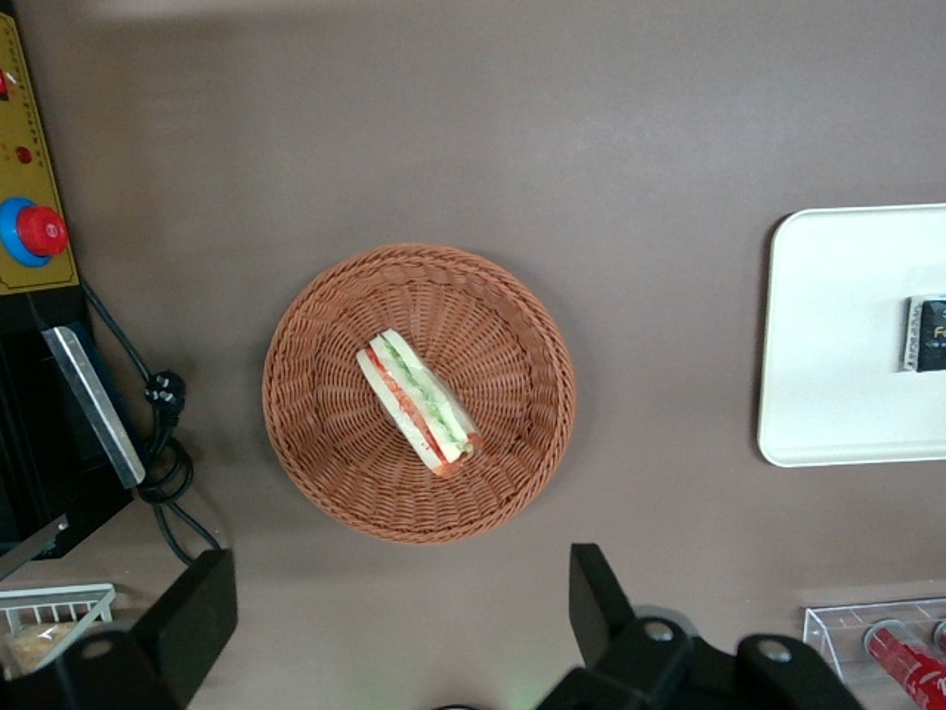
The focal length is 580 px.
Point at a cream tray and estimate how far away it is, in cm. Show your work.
Pixel: (843, 339)
Edges: (851, 207), (851, 463)
Size in pixels = 463 - 207 = 256 px
Physical size ≈ 26.8 cm
Depth = focal length · physical size / size in pixels = 580 · 26.8 / 256 = 60.7 cm
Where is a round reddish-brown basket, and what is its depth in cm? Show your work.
Pixel: (327, 444)
Edges: (262, 394), (574, 394)
Size in pixels = 574 - 262 = 312 px
Physical size ≈ 28.9 cm
Depth = focal length · physical size / size in pixels = 580 · 28.9 / 312 = 53.7 cm
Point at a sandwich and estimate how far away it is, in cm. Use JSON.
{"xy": [416, 401], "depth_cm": 50.2}
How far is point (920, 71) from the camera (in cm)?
52.3
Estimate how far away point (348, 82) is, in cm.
52.0
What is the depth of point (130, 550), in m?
0.635
